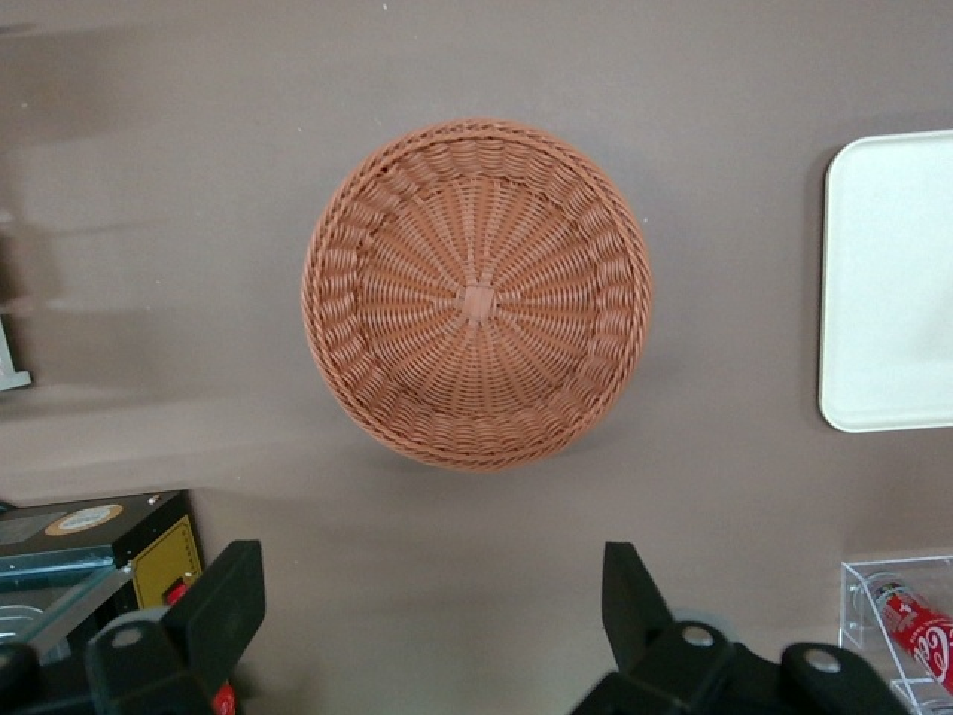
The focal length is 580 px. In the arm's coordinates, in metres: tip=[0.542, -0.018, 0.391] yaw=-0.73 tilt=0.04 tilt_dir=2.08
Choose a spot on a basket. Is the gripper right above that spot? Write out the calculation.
Basket: pixel (477, 295)
Where the gripper would land: (481, 360)
Offset right in the image: about -0.004 m
Offset up in the image: about 0.060 m
Image right, in the arm's axes = (cos(yaw), sin(yaw)) = (cos(-0.73), sin(-0.73)) = (0.745, -0.667)
Image up, in the arm's axes = (-sin(yaw), cos(yaw)) = (0.667, 0.745)
Move = offset right * image right + offset up * image up = -0.004 * (0.745, -0.667) + 0.060 * (0.667, 0.745) = (0.037, 0.047) m
New position = tip + move = (0.542, -0.018) + (0.037, 0.047) = (0.579, 0.029) m
Distance to move = sqrt(0.037^2 + 0.047^2) = 0.060 m
Lined up (within 0.02 m)? 0.060 >= 0.02, so no
